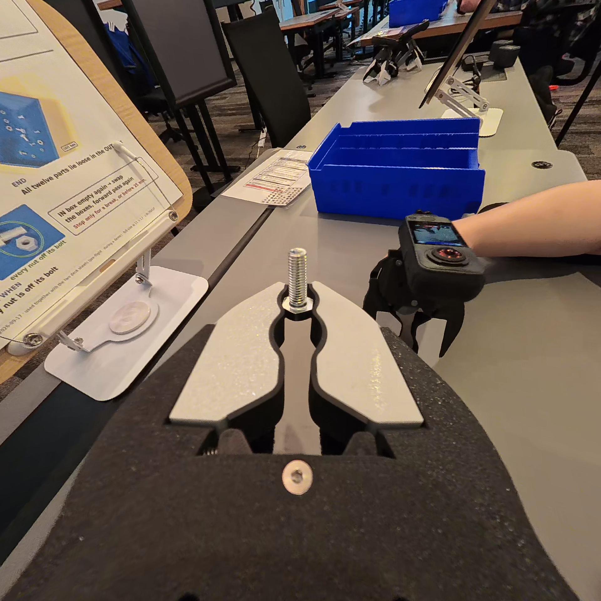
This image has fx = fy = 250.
Input: Report the point-to-point distance between the grey table seen at x=520, y=390 and the blue bin seen at x=397, y=169. [millimeters]
Output: 344 mm.
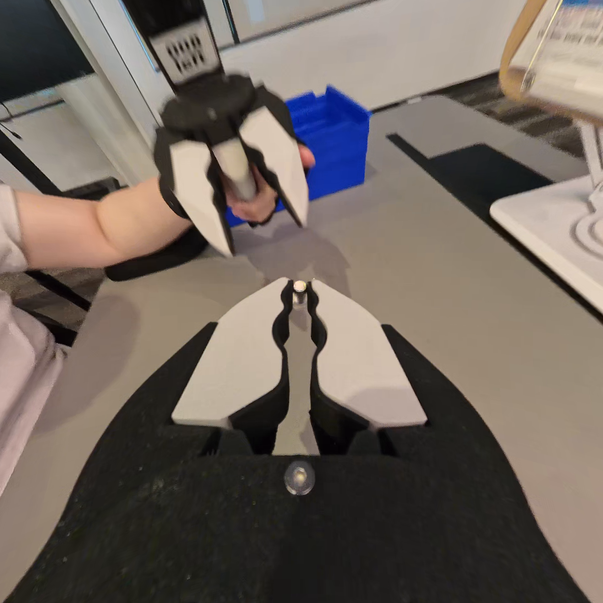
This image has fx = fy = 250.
Input: Report the point-to-point distance between the spot at pixel x=29, y=581 and the bolt seen at x=299, y=293. [millimeters]
Output: 116 mm.
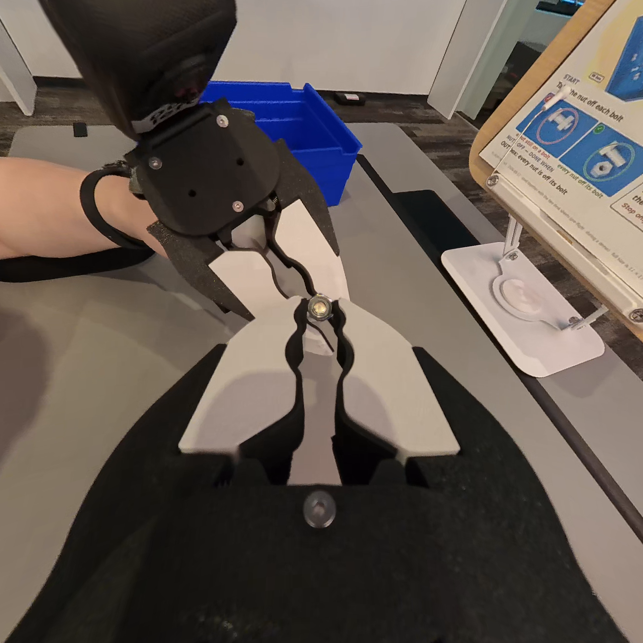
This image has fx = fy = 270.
Input: Report the point-to-point distance between the blue bin seen at x=306, y=139 and the spot at pixel x=18, y=354. [millimeters]
Output: 529 mm.
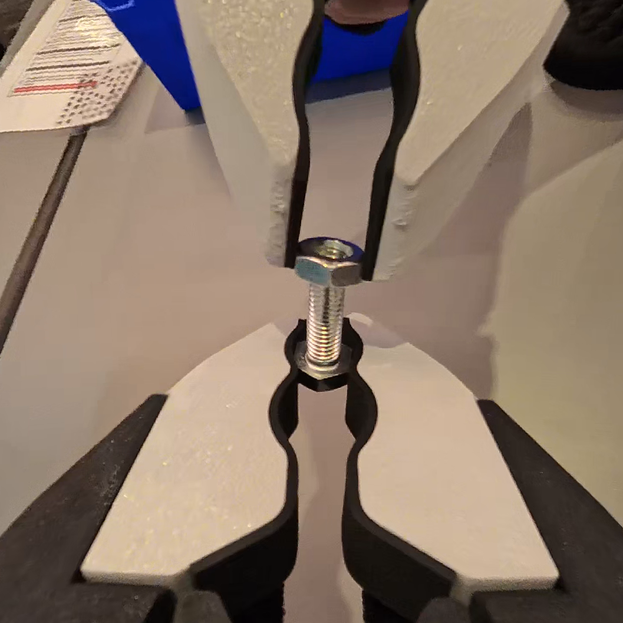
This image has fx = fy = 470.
Input: Report the point-to-point distance between the bolt seen at x=324, y=335 and the nut seen at x=326, y=270. [millimeters]
Output: 17 mm.
